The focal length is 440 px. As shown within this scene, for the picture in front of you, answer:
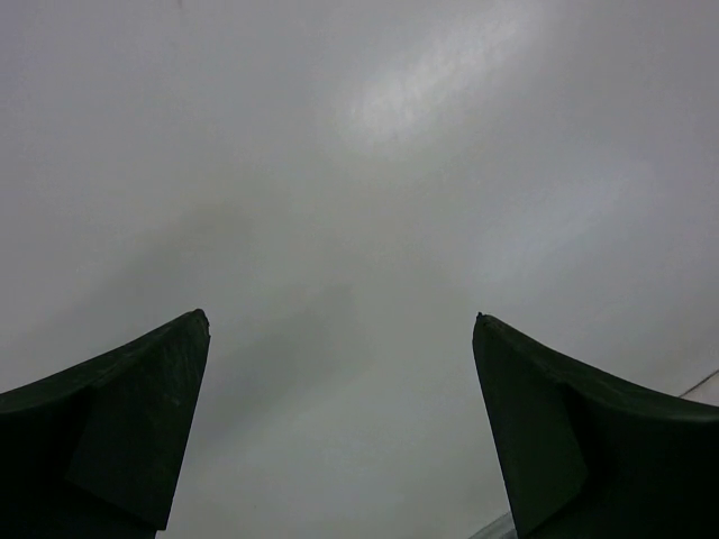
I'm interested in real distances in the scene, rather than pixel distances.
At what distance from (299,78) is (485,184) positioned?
0.472ft

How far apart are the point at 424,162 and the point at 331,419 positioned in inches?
7.86

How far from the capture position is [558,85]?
298 millimetres

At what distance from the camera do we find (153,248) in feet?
0.96

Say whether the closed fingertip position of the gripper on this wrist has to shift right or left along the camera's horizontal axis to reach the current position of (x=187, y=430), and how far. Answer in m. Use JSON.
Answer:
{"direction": "left", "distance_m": 0.045}

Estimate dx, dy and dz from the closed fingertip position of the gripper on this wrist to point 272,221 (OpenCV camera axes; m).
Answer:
(-0.055, -0.051, 0.148)

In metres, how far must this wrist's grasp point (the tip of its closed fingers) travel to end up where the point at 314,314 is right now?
0.17

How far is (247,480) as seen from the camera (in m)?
0.33

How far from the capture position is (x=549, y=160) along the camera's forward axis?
30.9cm

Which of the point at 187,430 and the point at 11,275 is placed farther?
the point at 11,275

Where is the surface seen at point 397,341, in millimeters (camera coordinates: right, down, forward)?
(25, 53, 326)

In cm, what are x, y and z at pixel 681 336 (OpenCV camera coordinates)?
(25.7, 5.4, 35.3)

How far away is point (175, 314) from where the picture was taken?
303 millimetres

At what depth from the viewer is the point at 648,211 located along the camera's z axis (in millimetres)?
326

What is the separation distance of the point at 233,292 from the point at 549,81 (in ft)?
0.85

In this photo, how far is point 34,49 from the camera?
0.846 ft

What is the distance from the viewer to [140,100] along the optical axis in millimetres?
271

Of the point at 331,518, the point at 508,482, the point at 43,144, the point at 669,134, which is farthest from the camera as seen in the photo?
the point at 331,518

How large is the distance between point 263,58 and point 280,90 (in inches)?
0.82

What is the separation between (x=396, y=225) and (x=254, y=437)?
0.622 ft

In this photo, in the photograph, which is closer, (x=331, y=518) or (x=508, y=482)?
(x=508, y=482)

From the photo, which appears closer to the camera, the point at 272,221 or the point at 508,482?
the point at 508,482

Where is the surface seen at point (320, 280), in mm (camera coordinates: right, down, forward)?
(-30, 7, 309)

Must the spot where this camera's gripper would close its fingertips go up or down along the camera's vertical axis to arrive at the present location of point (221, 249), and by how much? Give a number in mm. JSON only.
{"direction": "up", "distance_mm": 32}

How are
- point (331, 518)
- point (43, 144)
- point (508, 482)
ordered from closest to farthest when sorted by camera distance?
point (508, 482) < point (43, 144) < point (331, 518)

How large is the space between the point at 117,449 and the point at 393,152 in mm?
246

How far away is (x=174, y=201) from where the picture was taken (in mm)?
287
